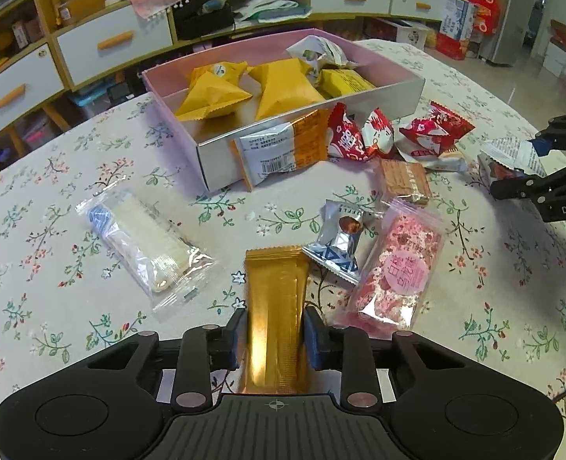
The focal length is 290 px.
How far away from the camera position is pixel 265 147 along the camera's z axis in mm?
193

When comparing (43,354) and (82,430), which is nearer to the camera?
(82,430)

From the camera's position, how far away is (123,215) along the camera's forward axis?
185 mm

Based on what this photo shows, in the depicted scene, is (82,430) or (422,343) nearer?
(82,430)

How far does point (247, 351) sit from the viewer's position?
5.24 inches

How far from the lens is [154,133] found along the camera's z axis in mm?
271

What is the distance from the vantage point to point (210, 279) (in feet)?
0.582

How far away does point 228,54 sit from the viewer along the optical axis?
0.312 metres

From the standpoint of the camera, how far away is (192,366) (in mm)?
72

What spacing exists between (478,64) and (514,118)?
160.9 cm

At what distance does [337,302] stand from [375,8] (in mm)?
1403

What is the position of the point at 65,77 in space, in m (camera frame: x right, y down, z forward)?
(-0.677, -0.491, 0.635)

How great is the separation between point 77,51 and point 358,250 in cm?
97.0

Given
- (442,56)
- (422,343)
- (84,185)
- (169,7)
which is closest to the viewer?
(422,343)

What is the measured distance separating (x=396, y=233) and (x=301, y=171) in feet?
0.314

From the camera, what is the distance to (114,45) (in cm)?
66.3

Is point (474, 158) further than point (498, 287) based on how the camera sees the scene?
Yes

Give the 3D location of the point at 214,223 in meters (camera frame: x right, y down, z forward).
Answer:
(-0.048, -0.005, 0.203)

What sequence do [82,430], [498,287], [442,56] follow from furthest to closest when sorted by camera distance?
1. [442,56]
2. [498,287]
3. [82,430]

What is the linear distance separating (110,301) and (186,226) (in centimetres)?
7.6

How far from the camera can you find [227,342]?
0.099 m

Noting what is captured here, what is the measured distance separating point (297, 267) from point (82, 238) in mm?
177

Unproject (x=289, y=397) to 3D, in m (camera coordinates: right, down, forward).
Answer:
(0.002, 0.039, 0.060)
